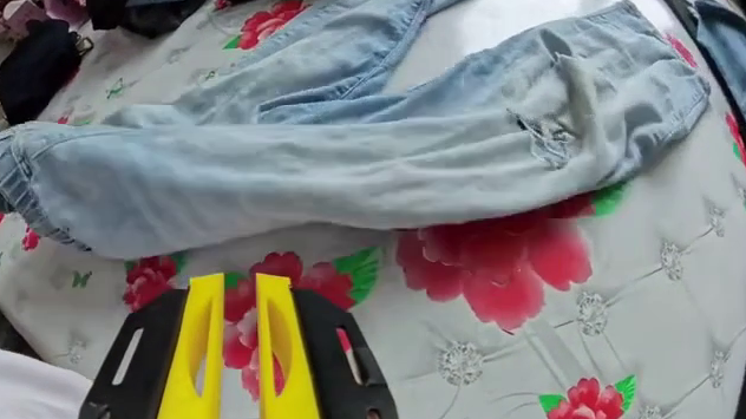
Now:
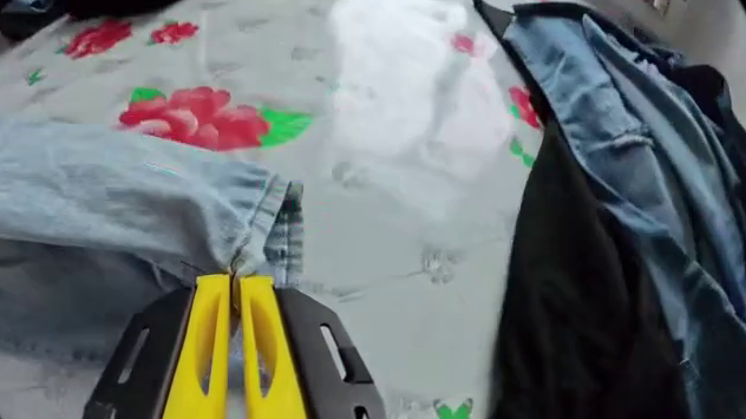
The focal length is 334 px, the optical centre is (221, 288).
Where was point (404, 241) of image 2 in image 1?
[703, 337]
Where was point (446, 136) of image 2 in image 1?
out of view
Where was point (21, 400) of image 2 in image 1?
out of view
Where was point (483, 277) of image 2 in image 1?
out of view
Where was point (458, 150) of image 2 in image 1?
out of view
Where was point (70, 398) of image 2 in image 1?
out of view
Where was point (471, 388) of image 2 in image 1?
out of view
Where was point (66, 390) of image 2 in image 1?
out of view
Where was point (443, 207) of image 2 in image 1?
out of view
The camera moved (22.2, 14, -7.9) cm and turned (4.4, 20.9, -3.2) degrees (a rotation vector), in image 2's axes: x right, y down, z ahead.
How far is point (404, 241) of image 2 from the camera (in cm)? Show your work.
Match in image 1: (703, 337)
Lens distortion: too large to triangulate
Estimated depth ≈ 33.2 cm
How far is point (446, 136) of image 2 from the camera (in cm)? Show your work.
Match in image 1: out of view, so can't triangulate
Estimated depth ≈ 37.5 cm
